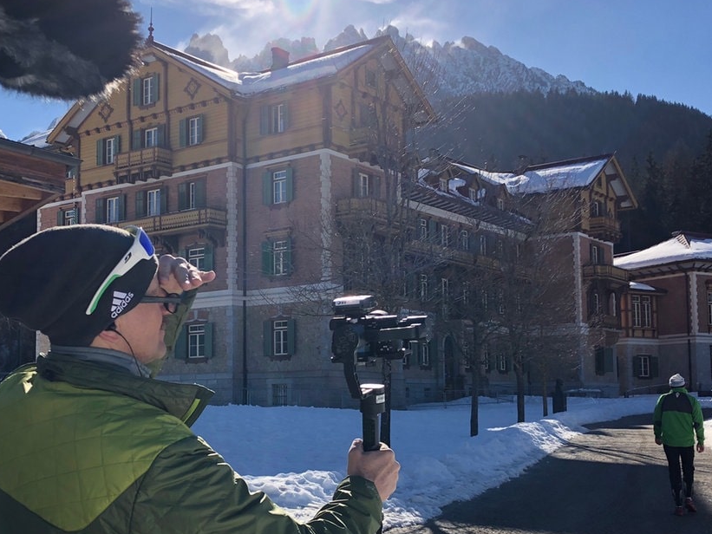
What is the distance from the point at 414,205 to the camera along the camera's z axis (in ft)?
130

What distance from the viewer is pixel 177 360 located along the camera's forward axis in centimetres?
3809

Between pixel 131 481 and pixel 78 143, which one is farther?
pixel 78 143

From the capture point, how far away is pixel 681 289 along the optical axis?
6136 cm

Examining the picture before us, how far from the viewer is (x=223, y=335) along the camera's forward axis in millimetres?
36847

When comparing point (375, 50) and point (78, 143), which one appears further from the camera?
point (78, 143)

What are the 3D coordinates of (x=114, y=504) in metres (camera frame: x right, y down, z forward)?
(-0.50, 0.50, 1.82)

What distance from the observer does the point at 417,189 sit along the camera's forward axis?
71.8 ft

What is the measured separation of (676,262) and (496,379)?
19.2 metres

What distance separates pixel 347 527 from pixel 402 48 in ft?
79.4

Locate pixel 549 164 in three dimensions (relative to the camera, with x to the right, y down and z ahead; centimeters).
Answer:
(1229, -656, 5678)

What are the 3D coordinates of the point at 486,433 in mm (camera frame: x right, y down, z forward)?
(3287, 4212, 22611)

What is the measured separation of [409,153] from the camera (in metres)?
21.2

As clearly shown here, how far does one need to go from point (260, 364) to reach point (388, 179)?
17.3m

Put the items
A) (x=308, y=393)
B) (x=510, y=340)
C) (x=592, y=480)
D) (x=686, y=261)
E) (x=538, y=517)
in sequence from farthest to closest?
(x=686, y=261) > (x=308, y=393) > (x=510, y=340) > (x=592, y=480) > (x=538, y=517)

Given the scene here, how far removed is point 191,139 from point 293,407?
1676cm

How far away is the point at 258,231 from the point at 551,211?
13652 millimetres

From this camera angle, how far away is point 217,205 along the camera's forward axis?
123 ft

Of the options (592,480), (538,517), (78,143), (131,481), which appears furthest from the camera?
(78,143)

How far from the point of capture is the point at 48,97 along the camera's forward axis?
335 cm

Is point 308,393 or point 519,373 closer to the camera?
point 519,373

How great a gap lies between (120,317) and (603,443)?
75.0 ft

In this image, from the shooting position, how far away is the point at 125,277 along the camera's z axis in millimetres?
2135
